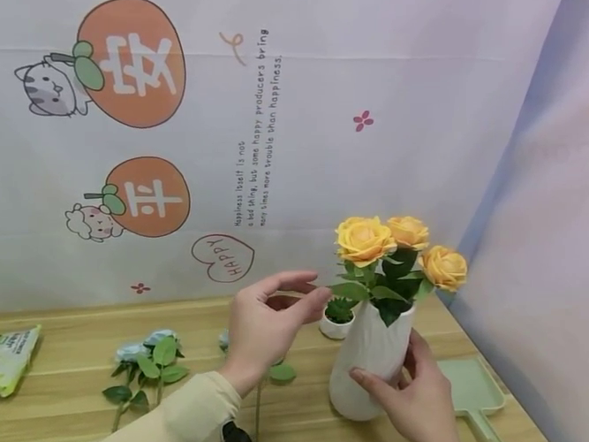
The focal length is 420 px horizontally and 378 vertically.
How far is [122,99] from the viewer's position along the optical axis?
533mm

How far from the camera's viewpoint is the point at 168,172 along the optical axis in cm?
61.4

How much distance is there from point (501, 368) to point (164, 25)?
77.6 cm

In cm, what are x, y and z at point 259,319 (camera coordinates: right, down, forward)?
(-3.7, 11.6, 43.4)

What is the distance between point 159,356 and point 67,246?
25.3cm

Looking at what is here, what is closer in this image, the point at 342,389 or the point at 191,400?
the point at 191,400

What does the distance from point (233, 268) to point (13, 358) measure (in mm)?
390

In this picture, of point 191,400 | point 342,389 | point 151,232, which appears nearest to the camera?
point 191,400

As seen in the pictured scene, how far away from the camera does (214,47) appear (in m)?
0.520

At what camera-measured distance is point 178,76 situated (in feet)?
1.737

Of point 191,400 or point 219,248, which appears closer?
point 191,400

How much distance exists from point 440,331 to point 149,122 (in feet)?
2.151

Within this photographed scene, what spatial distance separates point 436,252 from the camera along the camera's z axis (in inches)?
17.82

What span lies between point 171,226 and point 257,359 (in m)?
0.342

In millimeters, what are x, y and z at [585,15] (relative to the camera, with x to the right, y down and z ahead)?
(372, -292, 602)

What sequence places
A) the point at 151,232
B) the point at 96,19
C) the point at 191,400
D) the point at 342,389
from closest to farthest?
the point at 191,400 → the point at 96,19 → the point at 342,389 → the point at 151,232

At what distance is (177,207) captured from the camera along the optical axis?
0.653m

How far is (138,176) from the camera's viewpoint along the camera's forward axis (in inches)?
24.03

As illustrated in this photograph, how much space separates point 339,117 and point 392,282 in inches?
11.03

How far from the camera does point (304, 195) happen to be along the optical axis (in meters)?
0.689

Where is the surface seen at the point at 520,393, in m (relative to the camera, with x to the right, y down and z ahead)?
(0.366, 0.313, 0.696)

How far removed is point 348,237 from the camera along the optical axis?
0.424m
